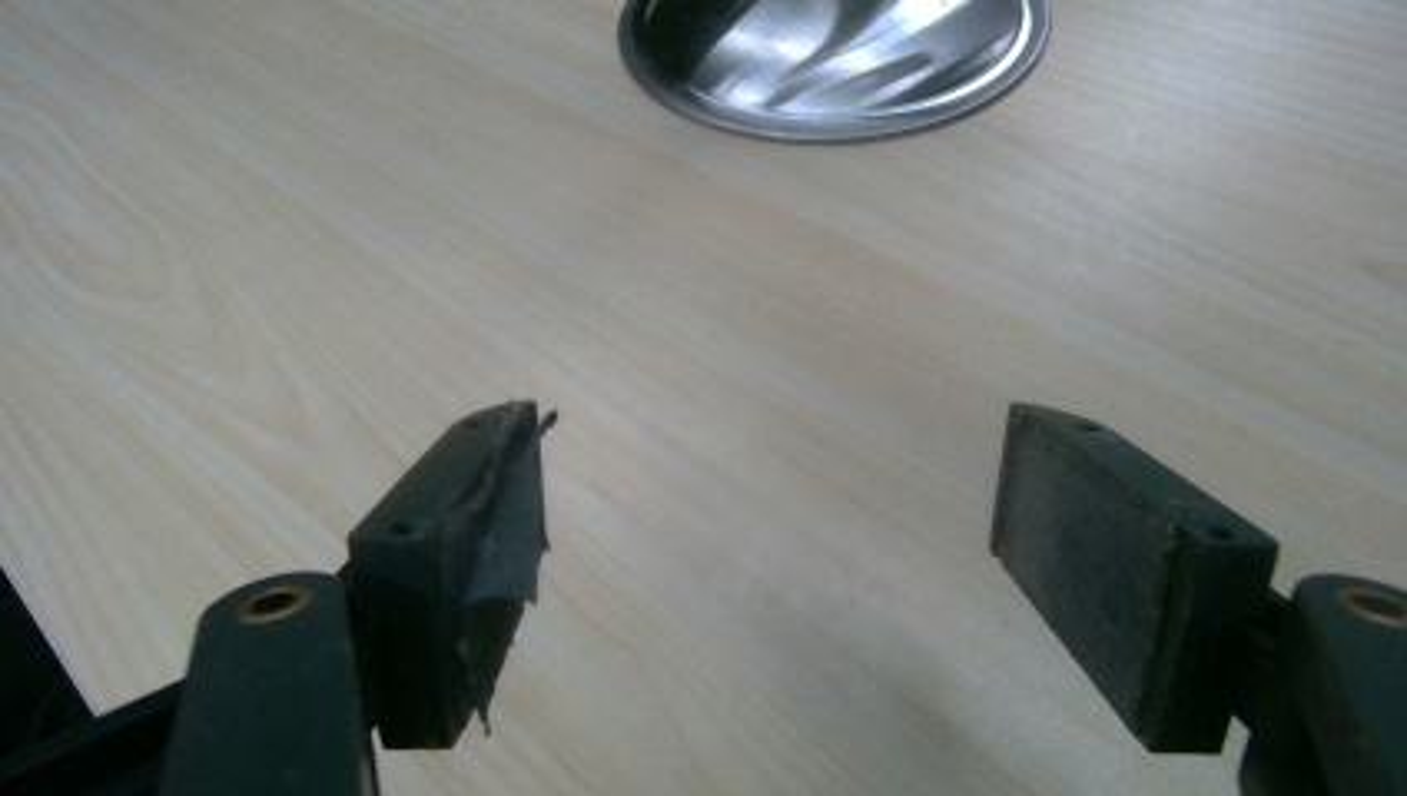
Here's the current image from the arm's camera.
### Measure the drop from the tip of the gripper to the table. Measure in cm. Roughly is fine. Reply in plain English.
The drop is 5 cm.

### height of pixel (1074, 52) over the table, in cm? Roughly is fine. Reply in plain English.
It's 0 cm up.

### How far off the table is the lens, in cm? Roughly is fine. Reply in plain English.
It's 14 cm up.

